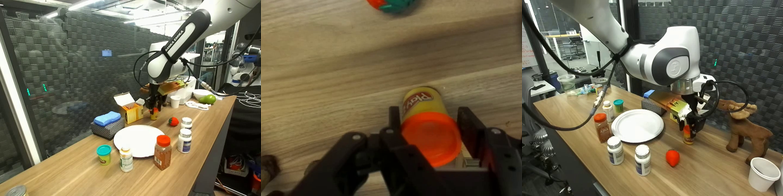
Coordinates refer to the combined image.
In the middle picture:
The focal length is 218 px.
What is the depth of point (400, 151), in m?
0.098
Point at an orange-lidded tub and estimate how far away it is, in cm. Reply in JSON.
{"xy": [429, 127], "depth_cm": 15.4}
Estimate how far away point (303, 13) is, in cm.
18.6
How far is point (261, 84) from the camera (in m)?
0.219
